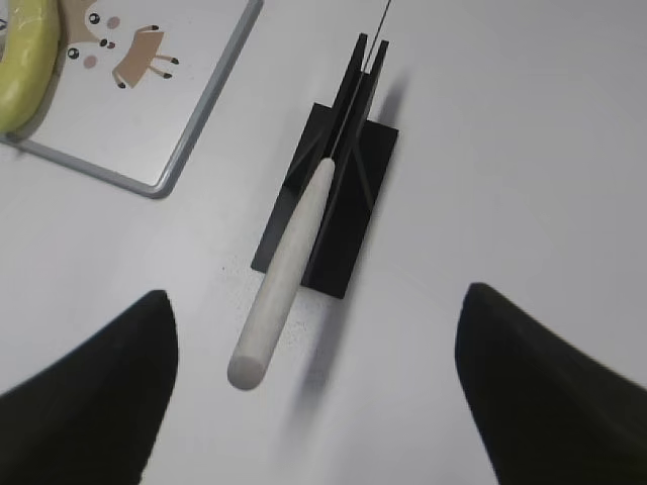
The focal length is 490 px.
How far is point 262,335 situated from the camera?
0.792 ft

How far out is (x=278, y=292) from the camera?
24.9 centimetres

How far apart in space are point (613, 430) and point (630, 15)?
52.3cm

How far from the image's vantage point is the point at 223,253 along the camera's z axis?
0.402 metres

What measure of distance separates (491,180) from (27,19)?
405 mm

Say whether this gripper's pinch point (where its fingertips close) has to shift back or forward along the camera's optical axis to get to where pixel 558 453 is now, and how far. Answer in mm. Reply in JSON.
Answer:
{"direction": "back", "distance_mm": 44}

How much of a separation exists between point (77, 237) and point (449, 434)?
328mm

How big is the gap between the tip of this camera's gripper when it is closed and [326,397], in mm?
278

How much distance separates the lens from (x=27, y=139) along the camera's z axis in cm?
41.2

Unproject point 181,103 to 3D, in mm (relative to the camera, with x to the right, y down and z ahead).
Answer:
(-123, -103, 425)

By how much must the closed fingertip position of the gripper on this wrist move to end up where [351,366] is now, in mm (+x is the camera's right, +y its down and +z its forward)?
(21, 85, 263)

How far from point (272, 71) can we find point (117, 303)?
9.27 inches

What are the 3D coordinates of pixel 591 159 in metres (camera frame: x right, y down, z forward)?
(0.230, -0.056, 0.432)

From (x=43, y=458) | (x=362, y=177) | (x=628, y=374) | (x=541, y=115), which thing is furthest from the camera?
(x=541, y=115)

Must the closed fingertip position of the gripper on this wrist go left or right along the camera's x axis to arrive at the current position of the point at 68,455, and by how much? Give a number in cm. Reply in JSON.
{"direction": "left", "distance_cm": 3.6}

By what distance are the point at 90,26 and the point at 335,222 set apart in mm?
277

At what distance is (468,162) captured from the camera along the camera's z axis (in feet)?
1.406

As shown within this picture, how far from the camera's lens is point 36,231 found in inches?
15.74

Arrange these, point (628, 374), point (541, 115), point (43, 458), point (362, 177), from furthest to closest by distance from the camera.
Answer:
point (541, 115), point (628, 374), point (362, 177), point (43, 458)

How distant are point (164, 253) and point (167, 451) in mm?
147

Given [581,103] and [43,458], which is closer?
[43,458]

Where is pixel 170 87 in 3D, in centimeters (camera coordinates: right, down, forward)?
(-13.3, -11.7, 42.8)

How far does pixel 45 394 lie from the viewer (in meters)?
0.076

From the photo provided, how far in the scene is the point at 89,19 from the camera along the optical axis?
1.446 ft

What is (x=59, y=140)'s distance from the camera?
414 mm

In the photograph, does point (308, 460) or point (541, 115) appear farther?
point (541, 115)

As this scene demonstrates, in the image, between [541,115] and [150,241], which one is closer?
[150,241]
